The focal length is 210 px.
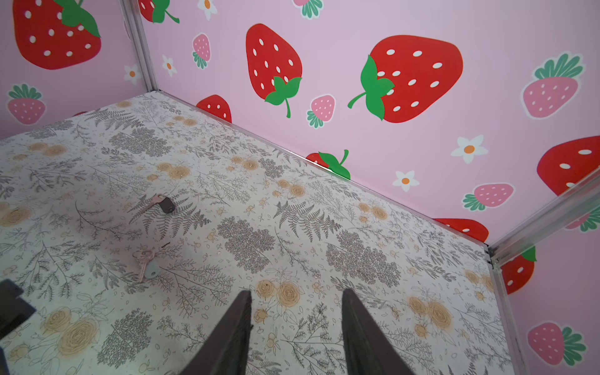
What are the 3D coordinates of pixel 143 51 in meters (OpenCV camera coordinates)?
(-0.520, -0.419, 0.713)

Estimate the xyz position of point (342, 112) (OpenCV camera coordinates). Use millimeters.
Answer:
(120, -170, 545)

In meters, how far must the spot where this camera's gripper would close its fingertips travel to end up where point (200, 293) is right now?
0.313

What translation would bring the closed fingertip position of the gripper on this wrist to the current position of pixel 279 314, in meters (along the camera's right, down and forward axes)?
(-0.026, 0.150, 0.246)

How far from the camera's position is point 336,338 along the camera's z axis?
331 mm

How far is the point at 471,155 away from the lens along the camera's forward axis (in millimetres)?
468

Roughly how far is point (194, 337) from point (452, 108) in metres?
0.607

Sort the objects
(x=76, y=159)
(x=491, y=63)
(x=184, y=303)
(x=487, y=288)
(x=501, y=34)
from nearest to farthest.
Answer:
(x=184, y=303)
(x=501, y=34)
(x=491, y=63)
(x=487, y=288)
(x=76, y=159)

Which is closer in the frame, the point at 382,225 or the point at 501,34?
the point at 501,34

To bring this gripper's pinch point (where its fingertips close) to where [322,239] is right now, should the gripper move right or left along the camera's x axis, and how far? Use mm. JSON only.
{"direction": "right", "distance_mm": 57}

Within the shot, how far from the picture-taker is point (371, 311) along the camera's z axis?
369 millimetres

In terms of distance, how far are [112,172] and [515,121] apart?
2.774ft

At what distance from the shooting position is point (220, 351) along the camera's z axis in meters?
0.062

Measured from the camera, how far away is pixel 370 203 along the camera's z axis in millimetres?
557

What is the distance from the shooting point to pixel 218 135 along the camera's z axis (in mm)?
640

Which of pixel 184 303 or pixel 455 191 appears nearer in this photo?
pixel 184 303

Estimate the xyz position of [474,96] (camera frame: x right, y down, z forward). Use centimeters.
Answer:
(35.1, -16.0, 41.4)

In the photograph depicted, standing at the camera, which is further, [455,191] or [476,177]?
[455,191]

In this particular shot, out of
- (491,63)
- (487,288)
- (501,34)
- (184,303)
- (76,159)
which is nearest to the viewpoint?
(184,303)

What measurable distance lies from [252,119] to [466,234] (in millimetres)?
694

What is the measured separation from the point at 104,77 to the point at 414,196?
994mm

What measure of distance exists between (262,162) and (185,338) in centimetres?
39.9

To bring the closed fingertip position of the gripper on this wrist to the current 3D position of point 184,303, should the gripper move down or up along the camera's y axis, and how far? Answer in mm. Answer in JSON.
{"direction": "down", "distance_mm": 126}

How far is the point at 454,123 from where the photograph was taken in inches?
17.77

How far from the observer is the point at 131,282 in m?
0.332

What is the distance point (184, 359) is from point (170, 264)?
13.7cm

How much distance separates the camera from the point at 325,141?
0.611 meters
